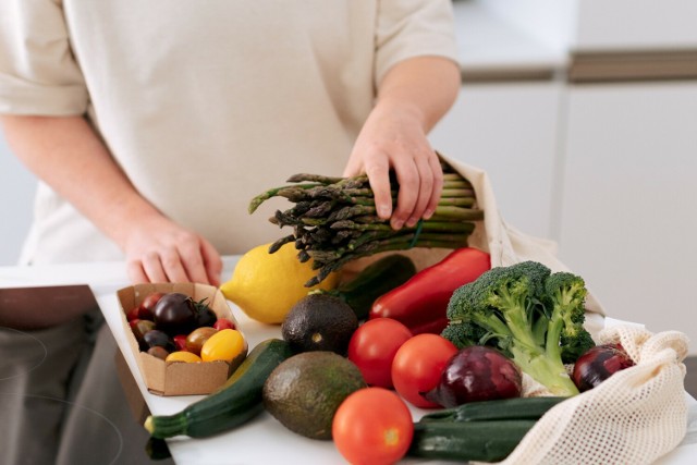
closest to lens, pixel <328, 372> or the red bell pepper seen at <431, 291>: pixel <328, 372>
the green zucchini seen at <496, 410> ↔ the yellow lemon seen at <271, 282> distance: 0.30 metres
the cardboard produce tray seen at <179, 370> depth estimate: 1.23 metres
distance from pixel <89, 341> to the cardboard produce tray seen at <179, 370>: 0.14 metres
